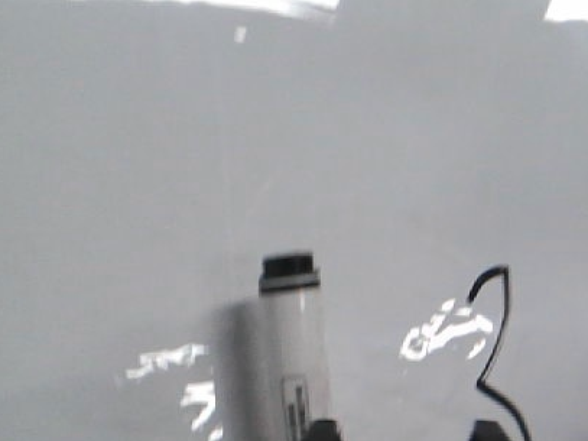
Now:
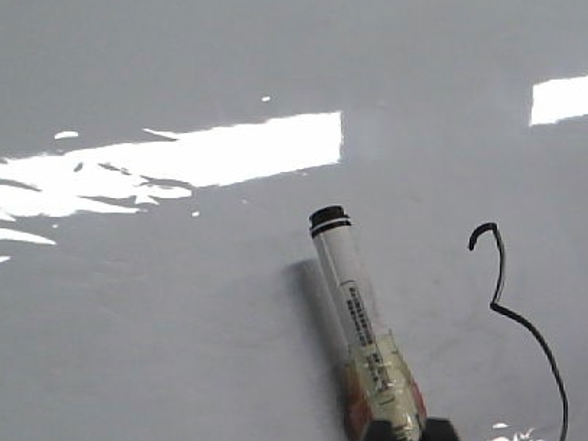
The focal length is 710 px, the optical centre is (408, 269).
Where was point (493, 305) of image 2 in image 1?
[479, 383]
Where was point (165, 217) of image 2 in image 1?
[45, 217]
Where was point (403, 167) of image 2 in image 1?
[410, 179]
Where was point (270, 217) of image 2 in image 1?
[209, 234]
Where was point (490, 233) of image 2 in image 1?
[498, 280]
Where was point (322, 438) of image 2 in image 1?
out of view
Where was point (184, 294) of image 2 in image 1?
[53, 341]
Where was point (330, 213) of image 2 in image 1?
[294, 265]
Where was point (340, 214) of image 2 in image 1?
[308, 269]
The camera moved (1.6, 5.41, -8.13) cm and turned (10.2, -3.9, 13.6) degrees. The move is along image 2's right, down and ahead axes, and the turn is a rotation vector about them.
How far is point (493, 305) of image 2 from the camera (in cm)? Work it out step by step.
Match in image 1: (479, 383)
Lens distortion: small
Corrected for the turn = (479, 383) rotated by (-10.2, 3.9, -13.6) degrees = (574, 491)
Parallax in y = 491 - 305 = 186 px
Pixels from centre = 491 - 269 = 222 px
Depth = (focal length × move down - pixels from centre × move ahead) / parallax = (710 × 5.41 - 222 × (-8.13)) / 186 = (3841.1 - (-1804.86)) / 186 = 5645.96 / 186 = 30.4 cm
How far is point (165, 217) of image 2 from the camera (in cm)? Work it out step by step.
Match in image 1: (45, 217)
Lens distortion: small
Corrected for the turn = (45, 217) rotated by (-10.2, 3.9, -13.6) degrees = (112, 422)
Parallax in y = 422 - 217 = 205 px
Pixels from centre = 422 - 269 = 153 px
Depth = (focal length × move down - pixels from centre × move ahead) / parallax = (710 × 5.41 - 153 × (-8.13)) / 205 = (3841.1 - (-1243.89)) / 205 = 5084.99 / 205 = 24.8 cm
